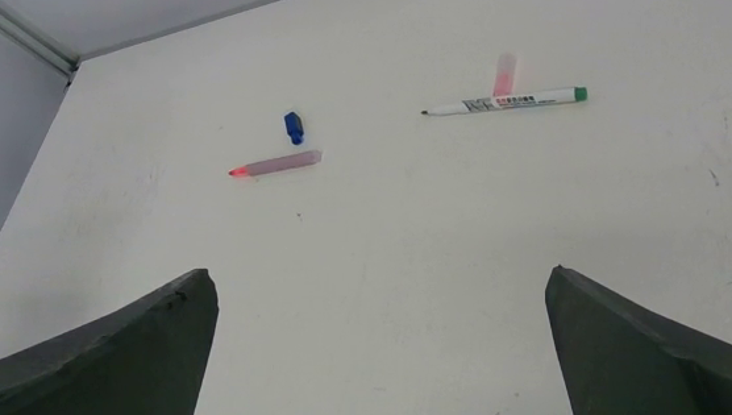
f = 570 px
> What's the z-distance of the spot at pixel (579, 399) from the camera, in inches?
4.9 in
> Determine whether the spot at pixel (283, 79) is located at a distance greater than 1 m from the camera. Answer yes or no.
no
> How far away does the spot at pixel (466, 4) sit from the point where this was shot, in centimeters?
52.1 cm
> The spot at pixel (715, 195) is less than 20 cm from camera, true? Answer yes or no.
no
